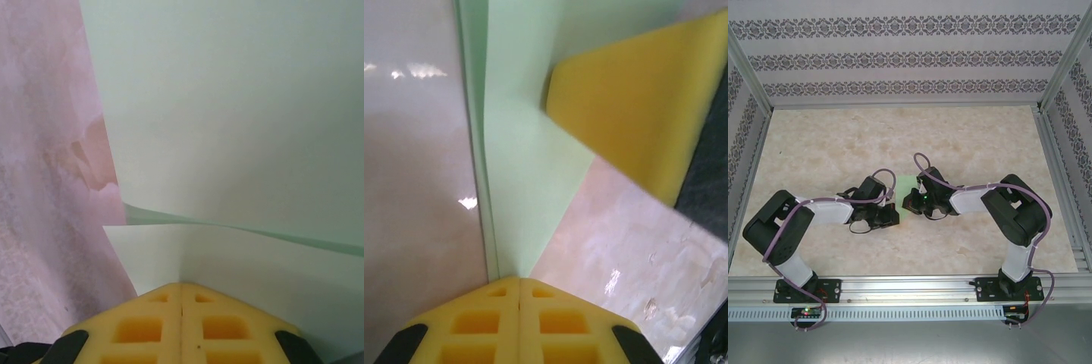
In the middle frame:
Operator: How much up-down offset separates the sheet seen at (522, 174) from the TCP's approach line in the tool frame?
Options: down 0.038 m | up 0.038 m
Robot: up 0.038 m
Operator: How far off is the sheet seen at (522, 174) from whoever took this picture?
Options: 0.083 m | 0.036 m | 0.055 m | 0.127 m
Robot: 0.083 m
